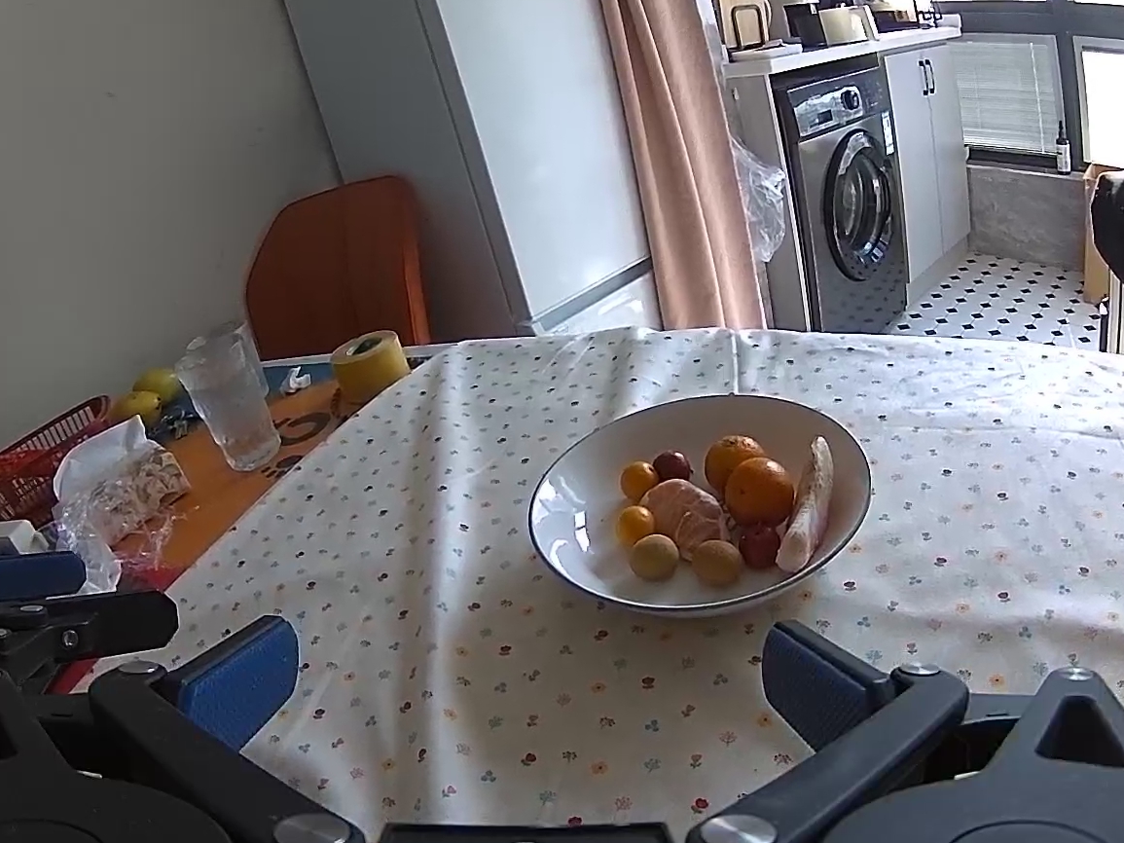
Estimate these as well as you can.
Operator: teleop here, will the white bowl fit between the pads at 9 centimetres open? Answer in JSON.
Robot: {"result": false}
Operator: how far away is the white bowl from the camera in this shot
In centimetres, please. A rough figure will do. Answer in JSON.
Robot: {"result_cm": 47}
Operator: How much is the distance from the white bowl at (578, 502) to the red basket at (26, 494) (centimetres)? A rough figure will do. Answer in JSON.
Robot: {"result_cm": 71}
